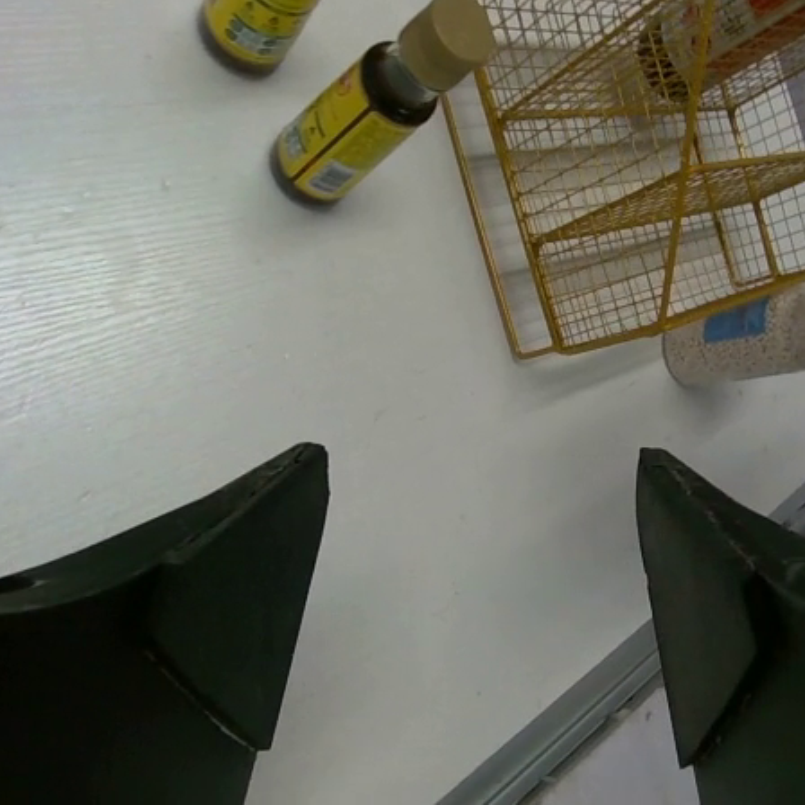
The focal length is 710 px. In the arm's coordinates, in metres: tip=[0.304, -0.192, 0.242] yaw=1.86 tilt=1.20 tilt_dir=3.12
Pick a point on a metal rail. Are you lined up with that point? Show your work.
Metal rail: at (615, 683)
Going straight down, the gripper lands at: (194, 496)
Offset right in the picture ≈ 0.276 m
Offset up in the picture ≈ -0.116 m
Picture right, in the arm's axes = (cos(yaw), sin(yaw)) = (cos(1.86), sin(1.86)) = (-0.285, 0.958)
Picture up, in the arm's axes = (-sin(yaw), cos(yaw)) = (-0.958, -0.285)
Move = offset right * picture right + offset up * picture up = 0.276 * (-0.285, 0.958) + (-0.116) * (-0.958, -0.285) = (0.032, 0.297) m
Target = tip + move = (0.304, -0.192) + (0.032, 0.297) = (0.336, 0.105) m
Distance to move = sqrt(0.032^2 + 0.297^2) = 0.299 m
Lined up (within 0.02 m)? 0.299 >= 0.02, so no
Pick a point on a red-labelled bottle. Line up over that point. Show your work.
Red-labelled bottle: at (760, 4)
Going straight down, the gripper lands at: (194, 496)
Offset right in the picture ≈ 0.257 m
Offset up in the picture ≈ 0.292 m
Picture right, in the arm's axes = (cos(yaw), sin(yaw)) = (cos(1.86), sin(1.86)) = (-0.285, 0.958)
Picture up, in the arm's axes = (-sin(yaw), cos(yaw)) = (-0.958, -0.285)
Move = offset right * picture right + offset up * picture up = 0.257 * (-0.285, 0.958) + 0.292 * (-0.958, -0.285) = (-0.353, 0.163) m
Target = tip + move = (0.304, -0.192) + (-0.353, 0.163) = (-0.049, -0.029) m
Distance to move = sqrt((-0.353)^2 + 0.163^2) = 0.389 m
Lined up before moving (within 0.02 m)? 0.389 >= 0.02, so no
